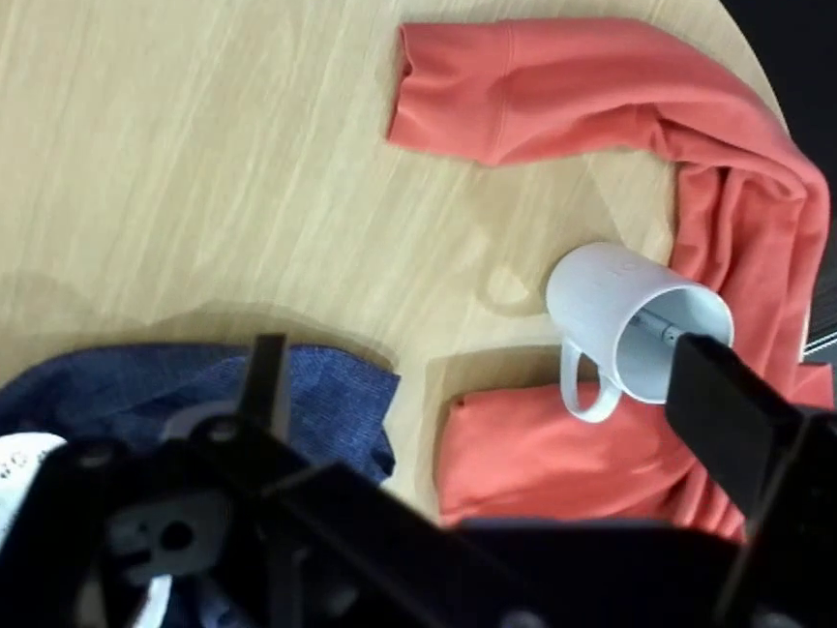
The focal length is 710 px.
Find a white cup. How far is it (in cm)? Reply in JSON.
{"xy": [623, 302], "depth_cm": 48.2}
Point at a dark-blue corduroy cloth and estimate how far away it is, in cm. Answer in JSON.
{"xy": [103, 392], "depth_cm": 53.5}
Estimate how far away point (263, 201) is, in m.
0.53
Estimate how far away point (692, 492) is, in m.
0.57
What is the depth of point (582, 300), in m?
0.52
